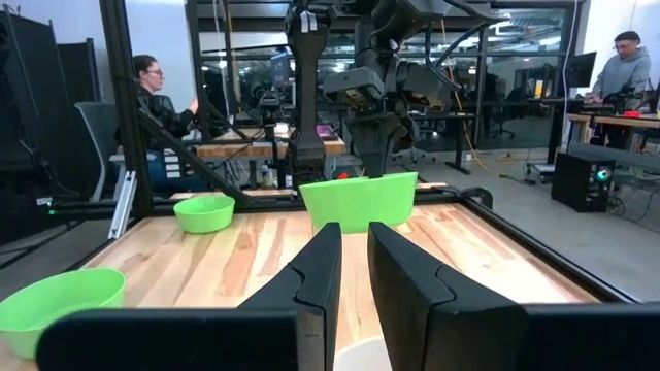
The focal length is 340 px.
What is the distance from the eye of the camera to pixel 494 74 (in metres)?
4.394

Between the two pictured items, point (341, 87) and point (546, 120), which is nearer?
point (341, 87)

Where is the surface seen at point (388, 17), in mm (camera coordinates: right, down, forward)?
(64, -178, 355)

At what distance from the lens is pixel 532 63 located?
4332 mm

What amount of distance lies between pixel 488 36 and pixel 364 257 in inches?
186.52

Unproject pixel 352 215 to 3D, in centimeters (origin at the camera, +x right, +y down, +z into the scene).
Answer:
(2.1, 2.7, 29.3)

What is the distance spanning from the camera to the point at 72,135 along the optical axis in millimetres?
3042

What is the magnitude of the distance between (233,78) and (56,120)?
5.263ft

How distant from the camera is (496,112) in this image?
4457 mm

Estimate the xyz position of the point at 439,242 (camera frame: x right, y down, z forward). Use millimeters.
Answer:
(198, 104, 595)

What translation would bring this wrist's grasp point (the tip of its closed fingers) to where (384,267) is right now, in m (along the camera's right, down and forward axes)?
(0.004, 0.003, -0.024)

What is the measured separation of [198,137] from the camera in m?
2.003

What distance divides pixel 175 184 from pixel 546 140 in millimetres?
4651

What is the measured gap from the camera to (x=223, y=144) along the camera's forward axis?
1.793 metres

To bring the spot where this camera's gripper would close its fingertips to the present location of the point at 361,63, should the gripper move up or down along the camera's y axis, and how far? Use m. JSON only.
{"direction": "up", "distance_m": 0.162}

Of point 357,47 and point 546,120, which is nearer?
point 357,47

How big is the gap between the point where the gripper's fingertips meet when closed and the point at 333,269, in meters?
0.037

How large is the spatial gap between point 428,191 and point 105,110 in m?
2.071

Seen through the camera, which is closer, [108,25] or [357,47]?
[357,47]

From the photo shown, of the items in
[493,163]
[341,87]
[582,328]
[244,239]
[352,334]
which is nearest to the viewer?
[582,328]

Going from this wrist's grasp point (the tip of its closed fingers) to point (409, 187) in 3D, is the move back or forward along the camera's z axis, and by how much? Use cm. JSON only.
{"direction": "forward", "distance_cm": 19.2}

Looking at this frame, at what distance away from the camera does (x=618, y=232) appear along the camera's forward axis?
232.0 centimetres

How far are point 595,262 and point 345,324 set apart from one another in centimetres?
218.1

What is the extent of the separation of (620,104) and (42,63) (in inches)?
191.82

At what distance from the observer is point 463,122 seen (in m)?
4.105

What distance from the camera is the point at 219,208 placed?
0.723 metres

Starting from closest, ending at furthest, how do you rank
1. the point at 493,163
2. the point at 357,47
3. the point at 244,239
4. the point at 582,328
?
the point at 582,328 < the point at 357,47 < the point at 244,239 < the point at 493,163
